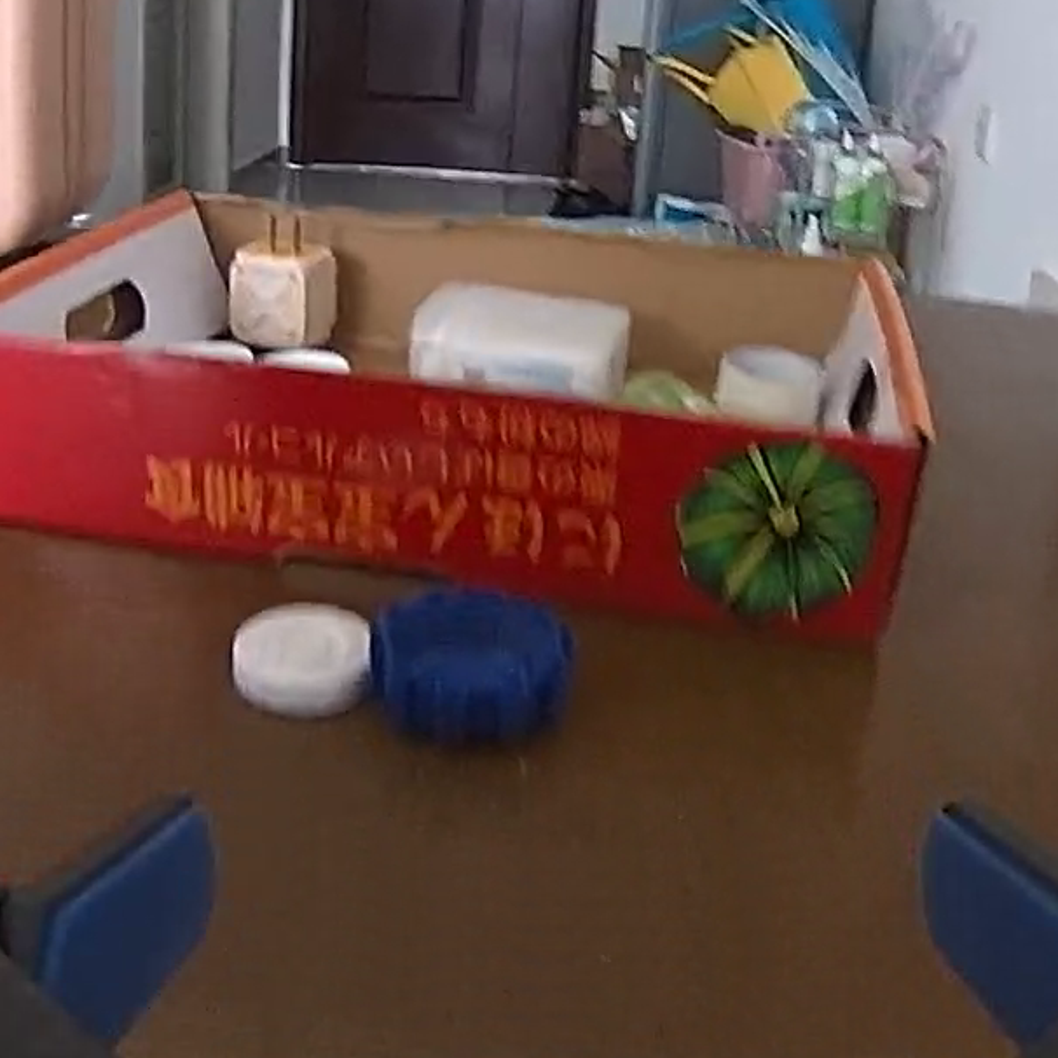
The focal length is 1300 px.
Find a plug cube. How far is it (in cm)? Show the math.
Position in the image: (274, 297)
Opposite edges: (230, 294), (338, 298)
Apparent size = √((338 − 230)² + (298 − 294)²) = 108 px
Real size ≈ 4.9 cm
Depth = focal length × real size ÷ apparent size = 1300 × 4.9 ÷ 108 = 59.0 cm
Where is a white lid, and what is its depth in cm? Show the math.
Position in the image: (304, 659)
Opposite edges: (231, 661), (369, 661)
Apparent size = 369 − 231 = 138 px
Real size ≈ 3.7 cm
Depth = focal length × real size ÷ apparent size = 1300 × 3.7 ÷ 138 = 34.9 cm
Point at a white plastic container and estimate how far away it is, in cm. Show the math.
Position in the image: (519, 336)
Opposite edges: (409, 328), (628, 353)
Apparent size = √((628 − 409)² + (353 − 328)²) = 220 px
Real size ≈ 9.0 cm
Depth = focal length × real size ÷ apparent size = 1300 × 9.0 ÷ 220 = 53.2 cm
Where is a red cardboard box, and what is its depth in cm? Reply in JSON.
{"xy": [397, 501], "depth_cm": 39.0}
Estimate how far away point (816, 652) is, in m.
0.386
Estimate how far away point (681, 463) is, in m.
0.370
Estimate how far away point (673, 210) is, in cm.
312.1
